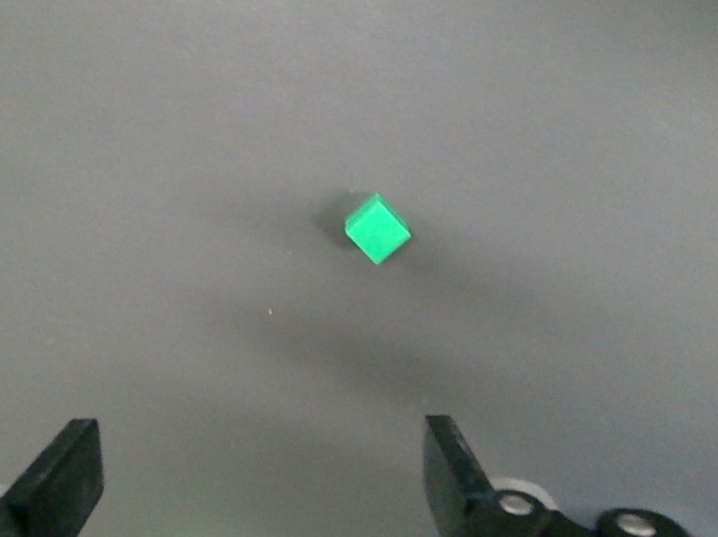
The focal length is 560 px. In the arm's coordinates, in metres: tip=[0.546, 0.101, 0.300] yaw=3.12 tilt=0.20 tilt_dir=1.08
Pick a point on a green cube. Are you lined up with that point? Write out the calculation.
Green cube: pixel (376, 228)
Where the gripper would land: (319, 221)
Offset right in the image ≈ 0.044 m
Offset up in the image ≈ 0.001 m
Image right, in the arm's axes = (cos(yaw), sin(yaw)) = (cos(3.12), sin(3.12)) = (-1.000, 0.022)
Image up, in the arm's axes = (-sin(yaw), cos(yaw)) = (-0.022, -1.000)
Move = offset right * image right + offset up * image up = 0.044 * (-1.000, 0.022) + 0.001 * (-0.022, -1.000) = (-0.044, 0.000) m
Goal = tip + move = (0.546, 0.101) + (-0.044, 0.000) = (0.502, 0.101) m
Length of the move = sqrt((-0.044)^2 + 0.000^2) = 0.044 m
Lined up (within 0.02 m)? 0.044 >= 0.02, so no
